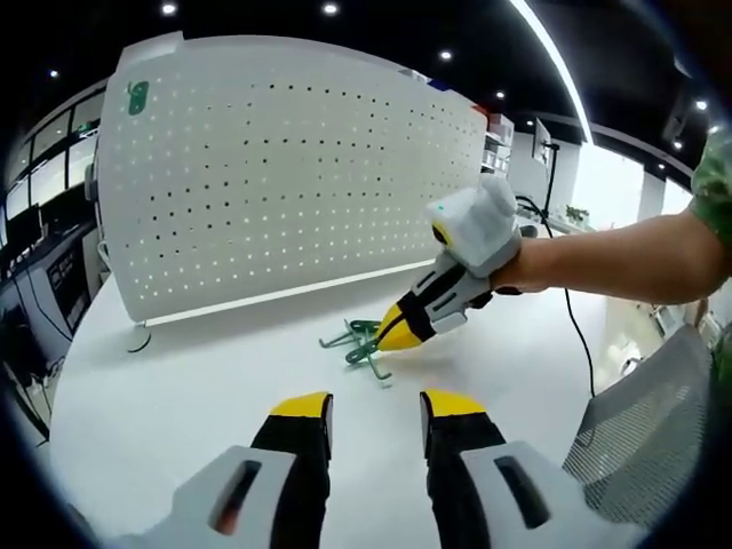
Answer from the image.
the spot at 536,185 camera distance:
402.9 centimetres
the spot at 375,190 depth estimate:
37.1 centimetres
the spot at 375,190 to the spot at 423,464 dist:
37.0 centimetres
